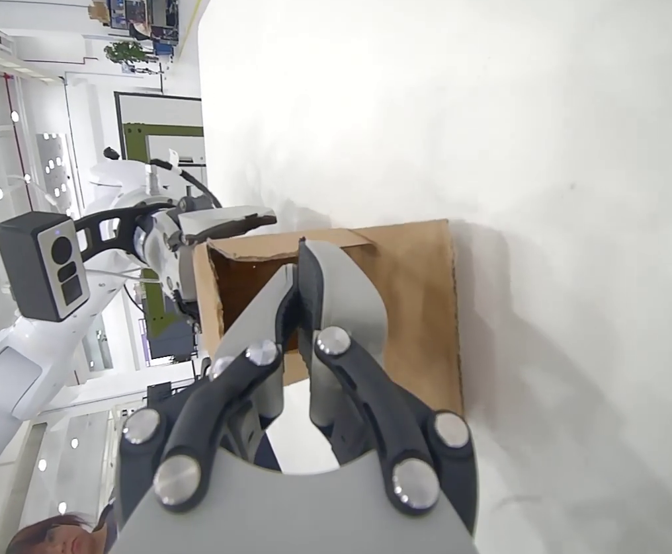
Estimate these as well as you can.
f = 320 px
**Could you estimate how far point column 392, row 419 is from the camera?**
6.8 centimetres

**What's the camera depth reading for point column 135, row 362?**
551.6 centimetres

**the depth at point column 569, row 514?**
9.3 centimetres

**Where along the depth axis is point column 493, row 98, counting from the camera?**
9.3 centimetres

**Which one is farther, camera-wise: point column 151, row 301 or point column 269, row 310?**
point column 151, row 301

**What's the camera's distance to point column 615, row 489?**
8.1 centimetres

